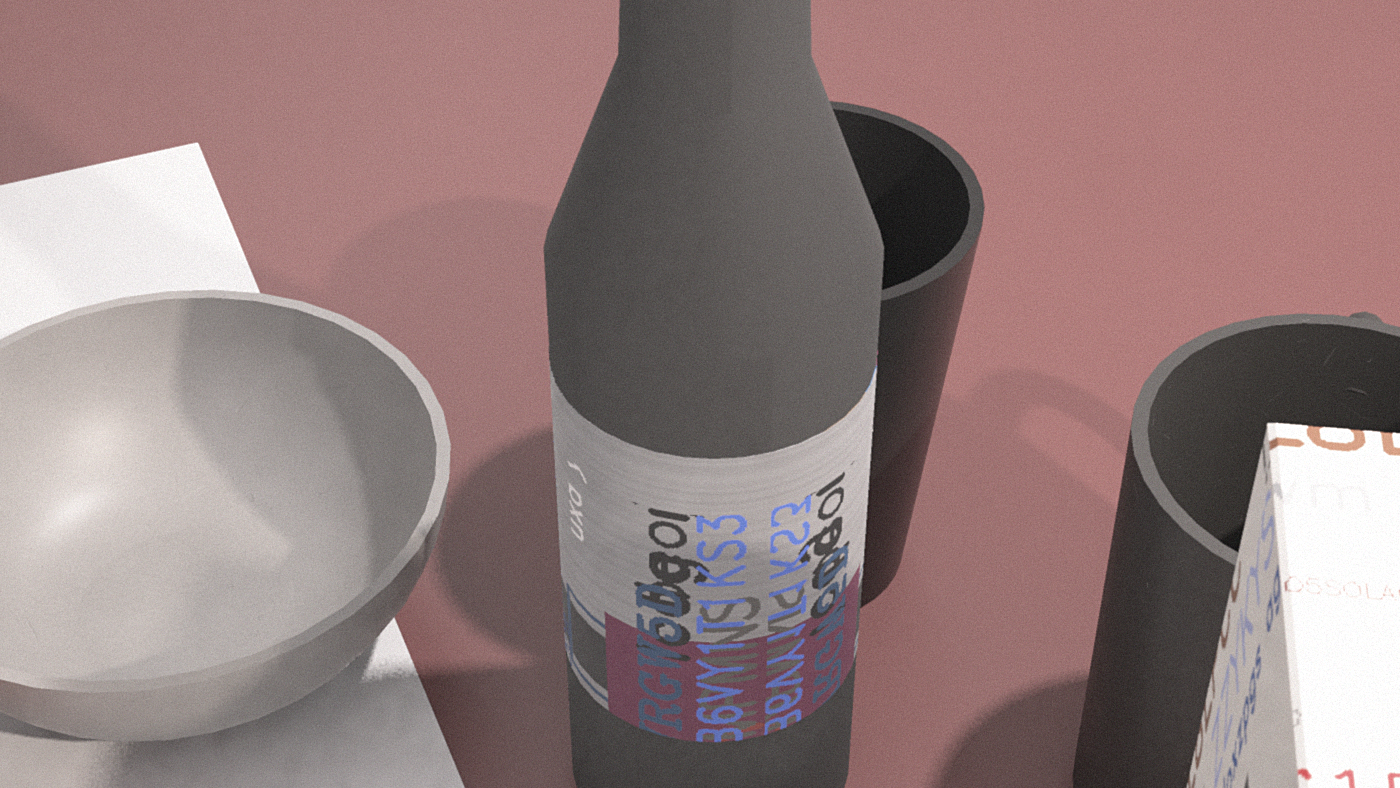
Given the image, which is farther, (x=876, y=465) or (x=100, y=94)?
(x=100, y=94)

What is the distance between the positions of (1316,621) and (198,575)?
0.343 m

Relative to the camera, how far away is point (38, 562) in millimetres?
524

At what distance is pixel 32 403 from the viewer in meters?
0.531

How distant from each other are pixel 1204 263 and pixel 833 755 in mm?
220

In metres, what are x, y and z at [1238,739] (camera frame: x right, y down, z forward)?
(0.061, 0.039, 0.258)

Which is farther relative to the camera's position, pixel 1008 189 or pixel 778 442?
pixel 1008 189

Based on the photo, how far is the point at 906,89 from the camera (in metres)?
0.686

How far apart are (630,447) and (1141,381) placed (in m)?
0.227

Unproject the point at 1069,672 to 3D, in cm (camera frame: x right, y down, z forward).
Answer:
(8.3, 6.2, 51.0)

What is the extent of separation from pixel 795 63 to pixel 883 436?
0.437 ft

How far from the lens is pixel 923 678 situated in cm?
50.9

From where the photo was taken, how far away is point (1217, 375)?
0.448 metres

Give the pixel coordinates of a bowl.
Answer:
(204, 508)

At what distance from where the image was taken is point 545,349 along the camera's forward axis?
1.950 feet

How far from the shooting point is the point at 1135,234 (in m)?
0.632

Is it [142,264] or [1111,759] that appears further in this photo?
[142,264]

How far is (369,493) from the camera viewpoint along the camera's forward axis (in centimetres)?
52.8
